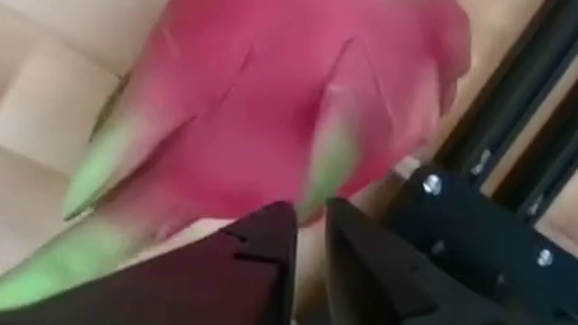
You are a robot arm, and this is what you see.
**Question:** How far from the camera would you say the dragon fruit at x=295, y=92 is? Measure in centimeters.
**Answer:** About 12.4 centimeters.

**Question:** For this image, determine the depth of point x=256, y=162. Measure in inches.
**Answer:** 5.2 inches or so.

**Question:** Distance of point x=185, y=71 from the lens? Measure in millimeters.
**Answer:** Approximately 125 millimeters.

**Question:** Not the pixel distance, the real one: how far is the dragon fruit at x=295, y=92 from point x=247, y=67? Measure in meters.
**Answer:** Roughly 0.014 meters in a straight line.

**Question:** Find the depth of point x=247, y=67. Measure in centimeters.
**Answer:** I'd estimate 12.3 centimeters.

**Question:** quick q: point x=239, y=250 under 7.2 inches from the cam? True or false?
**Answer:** True

